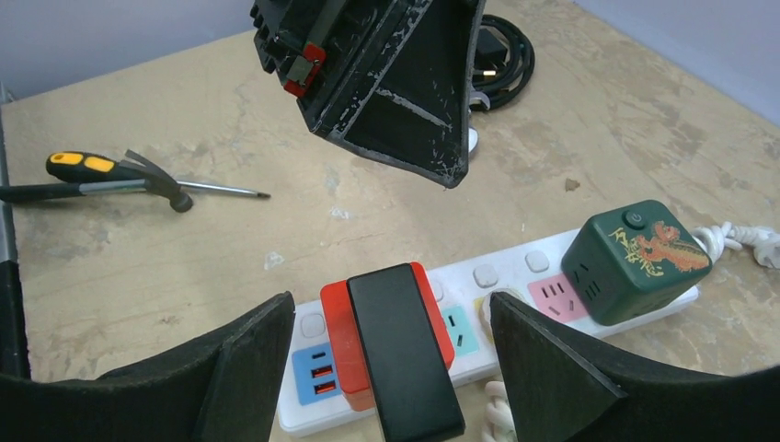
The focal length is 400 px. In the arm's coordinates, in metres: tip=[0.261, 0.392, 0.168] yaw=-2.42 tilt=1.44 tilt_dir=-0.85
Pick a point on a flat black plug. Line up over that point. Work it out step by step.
Flat black plug: pixel (405, 354)
Going straight down, the gripper lands at: (392, 315)
Gap right in the image ≈ 0.005 m
Gap up in the image ≈ -0.016 m
Image right, in the arm's axes = (cos(yaw), sin(yaw)) = (cos(-2.42), sin(-2.42)) = (-0.751, -0.661)
Image up, in the arm's axes = (-sin(yaw), cos(yaw)) = (0.661, -0.751)
Move = gap right · image right + gap up · image up = 0.005 · (-0.751, -0.661) + (-0.016) · (0.661, -0.751) = (-0.014, 0.009) m
Target = tip + move = (0.261, 0.392) + (-0.014, 0.009) = (0.247, 0.401) m
Length of the move = √((-0.014)² + 0.009²) = 0.017 m
Lined up before the move (within 0.02 m)? 0.017 < 0.02, so yes
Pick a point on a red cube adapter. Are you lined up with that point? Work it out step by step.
Red cube adapter: pixel (342, 325)
Going straight down, the gripper lands at: (392, 315)
Gap right in the image ≈ -0.026 m
Gap up in the image ≈ 0.012 m (measured parallel to the ground, though from here the point appears below the landing spot)
Image right, in the arm's axes = (cos(yaw), sin(yaw)) = (cos(-2.42), sin(-2.42)) = (-0.751, -0.661)
Image up, in the arm's axes = (-sin(yaw), cos(yaw)) = (0.661, -0.751)
Move = gap right · image right + gap up · image up = -0.026 · (-0.751, -0.661) + 0.012 · (0.661, -0.751) = (0.027, 0.008) m
Target = tip + move = (0.261, 0.392) + (0.027, 0.008) = (0.288, 0.400) m
Length of the move = √(0.027² + 0.008²) = 0.028 m
Lined up (within 0.02 m)? 0.028 ≥ 0.02, so no
